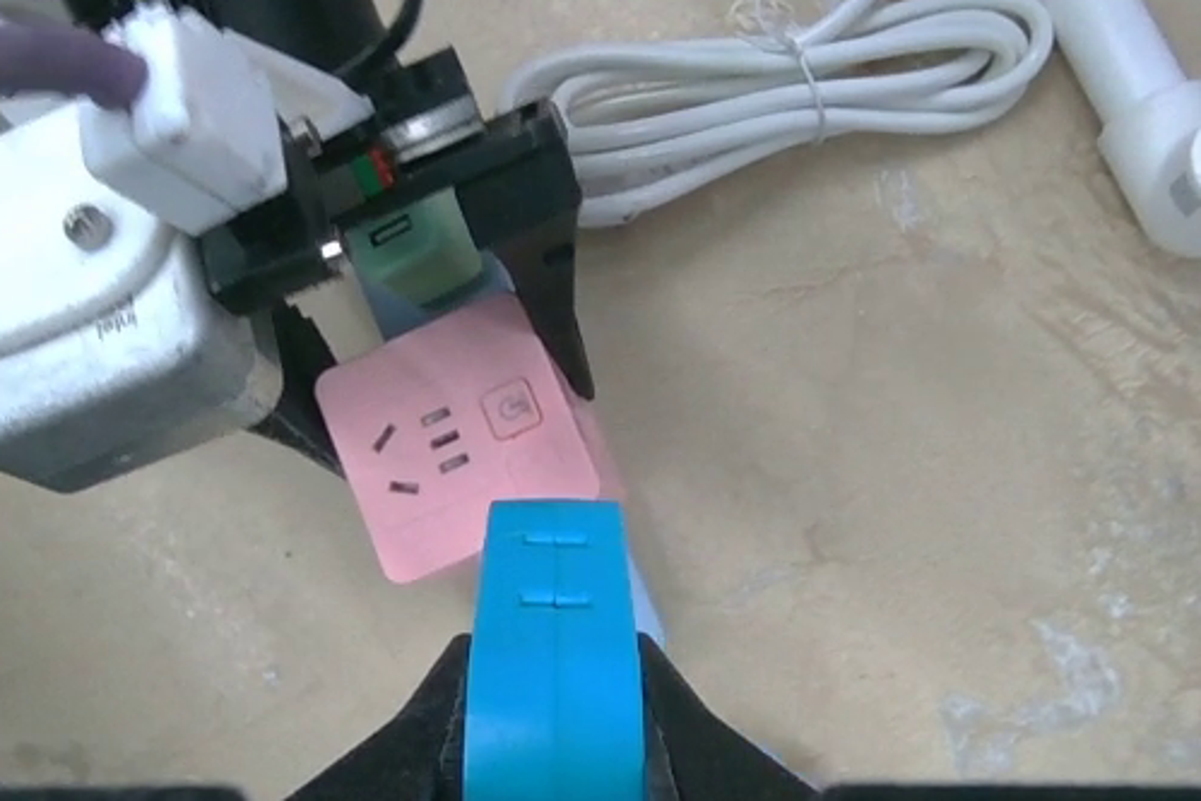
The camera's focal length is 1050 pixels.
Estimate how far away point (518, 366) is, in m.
0.26
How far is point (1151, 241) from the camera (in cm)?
33.1
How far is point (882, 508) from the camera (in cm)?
33.2
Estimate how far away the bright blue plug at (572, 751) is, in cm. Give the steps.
True span: about 1.6 cm
Endpoints: (463, 751), (646, 751)
Span in pixels = 646 - 463 = 183 px
Distance from the camera = focal length * true span / span in pixels = 1050 * 1.6 / 183 = 9.2 cm
